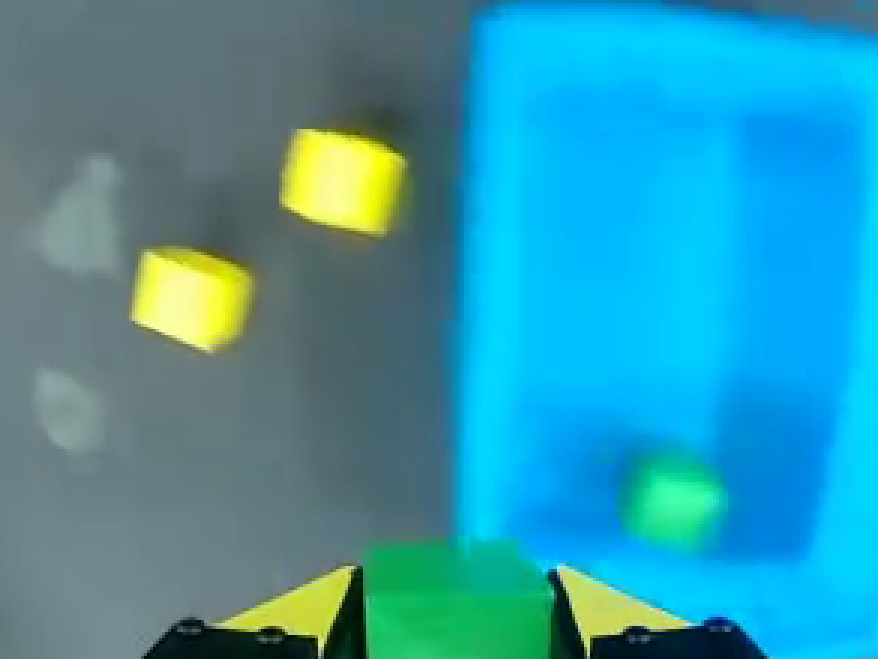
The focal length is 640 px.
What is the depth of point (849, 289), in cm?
22.9
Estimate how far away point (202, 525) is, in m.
0.29
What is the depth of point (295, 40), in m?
0.23
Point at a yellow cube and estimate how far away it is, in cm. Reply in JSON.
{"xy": [343, 181], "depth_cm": 21.5}
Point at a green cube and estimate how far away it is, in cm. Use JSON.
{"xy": [675, 495], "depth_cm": 24.6}
